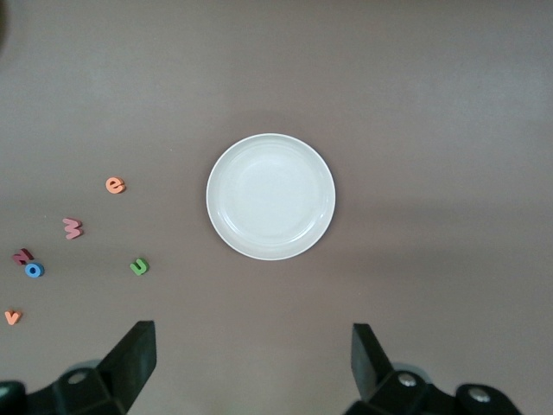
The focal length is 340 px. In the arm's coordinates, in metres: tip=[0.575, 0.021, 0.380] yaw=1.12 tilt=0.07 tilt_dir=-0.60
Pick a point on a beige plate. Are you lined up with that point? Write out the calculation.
Beige plate: at (270, 197)
Spot straight below the gripper: (271, 201)
Offset right in the picture ≈ -0.002 m
Offset up in the picture ≈ 0.007 m
Picture right, in the arm's axes = (cos(yaw), sin(yaw)) = (cos(1.12), sin(1.12)) = (0.436, 0.900)
Picture up, in the arm's axes = (-sin(yaw), cos(yaw)) = (-0.900, 0.436)
Move = offset right × picture right + offset up × picture up = -0.002 × (0.436, 0.900) + 0.007 × (-0.900, 0.436) = (-0.007, 0.001) m
New position = tip + move = (0.575, 0.021) + (-0.007, 0.001) = (0.568, 0.022) m
Distance to move = √((-0.007)² + 0.001²) = 0.007 m
Lined up (within 0.02 m)? 0.007 < 0.02, so yes
